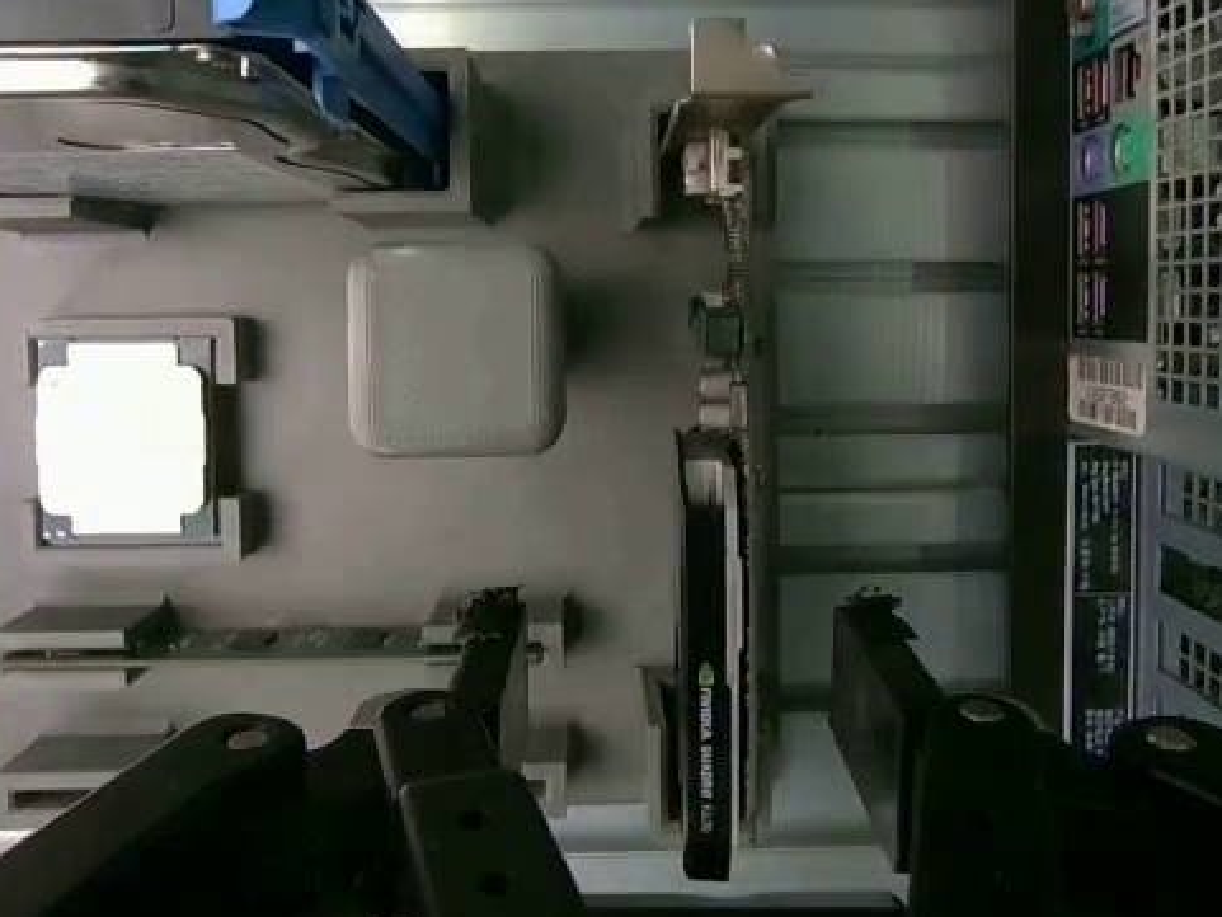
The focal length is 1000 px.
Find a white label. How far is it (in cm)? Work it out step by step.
Position in the image: (1103, 384)
Edge pixels: (1103, 428), (1109, 357)
Size in the image = sqrt((1109 - 1103)^2 + (428 - 357)^2) = 71 px
True size ≈ 1.8 cm
Distance from the camera = focal length * true size / size in the image = 1000 * 1.8 / 71 = 25.4 cm
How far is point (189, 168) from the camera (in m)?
0.192
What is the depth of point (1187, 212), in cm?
21.1
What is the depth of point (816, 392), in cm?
28.1
